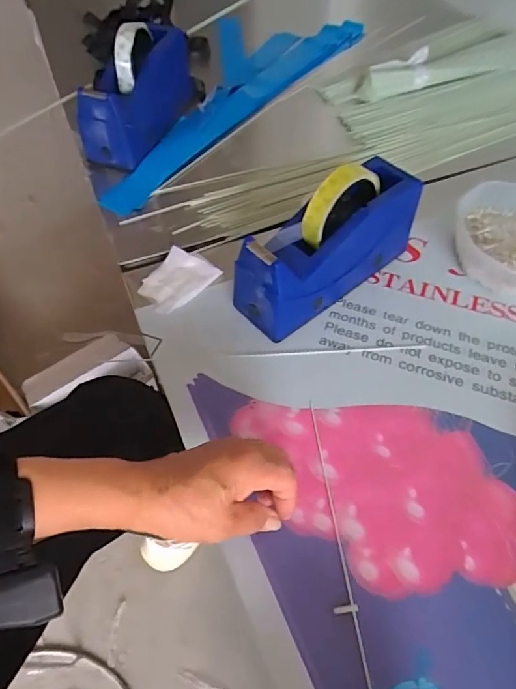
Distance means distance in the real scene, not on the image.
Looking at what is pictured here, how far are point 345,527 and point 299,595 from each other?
6.2 cm

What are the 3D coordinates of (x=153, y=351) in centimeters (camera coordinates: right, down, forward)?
(-10.5, 0.6, 46.8)

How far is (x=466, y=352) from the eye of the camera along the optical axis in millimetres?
465

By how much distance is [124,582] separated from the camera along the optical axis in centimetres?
74.2

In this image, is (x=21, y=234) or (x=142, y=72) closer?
(x=142, y=72)

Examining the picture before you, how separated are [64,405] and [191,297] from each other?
0.167 metres

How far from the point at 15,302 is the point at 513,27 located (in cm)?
113.4

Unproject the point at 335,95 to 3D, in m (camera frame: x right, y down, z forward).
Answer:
(0.118, -0.378, 0.715)

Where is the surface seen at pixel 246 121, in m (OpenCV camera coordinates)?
(-0.017, -0.324, 0.684)

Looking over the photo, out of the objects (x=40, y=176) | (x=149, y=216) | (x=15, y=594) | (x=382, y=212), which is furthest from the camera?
(x=40, y=176)

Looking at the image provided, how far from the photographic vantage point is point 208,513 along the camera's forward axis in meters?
0.301

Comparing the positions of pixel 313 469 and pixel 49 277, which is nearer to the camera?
pixel 313 469

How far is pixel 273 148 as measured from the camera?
2.140ft

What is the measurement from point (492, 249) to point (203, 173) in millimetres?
364

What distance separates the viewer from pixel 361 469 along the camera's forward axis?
1.304 feet

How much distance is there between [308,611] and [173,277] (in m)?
0.342

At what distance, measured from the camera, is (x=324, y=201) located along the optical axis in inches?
16.78

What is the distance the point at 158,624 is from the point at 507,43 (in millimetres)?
1077

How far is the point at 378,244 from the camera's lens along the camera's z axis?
0.487 m

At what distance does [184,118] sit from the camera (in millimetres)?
685

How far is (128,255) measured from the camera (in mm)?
534

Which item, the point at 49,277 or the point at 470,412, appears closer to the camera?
the point at 470,412

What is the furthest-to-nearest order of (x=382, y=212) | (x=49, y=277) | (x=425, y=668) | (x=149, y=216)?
(x=49, y=277), (x=149, y=216), (x=382, y=212), (x=425, y=668)
